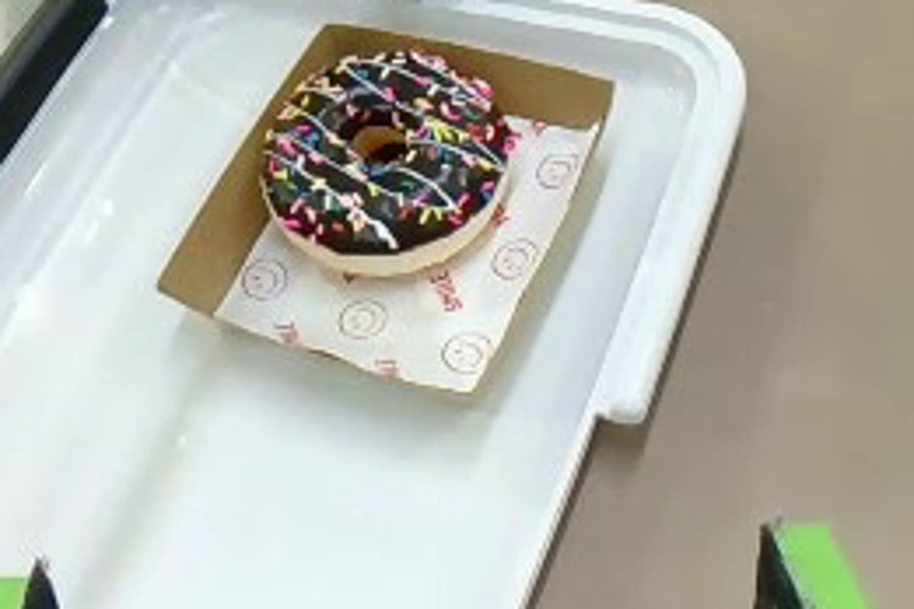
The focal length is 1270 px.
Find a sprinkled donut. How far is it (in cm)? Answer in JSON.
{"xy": [386, 152], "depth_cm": 46.9}
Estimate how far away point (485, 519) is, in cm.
40.9
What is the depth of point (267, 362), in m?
0.47
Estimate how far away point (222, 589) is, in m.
0.42
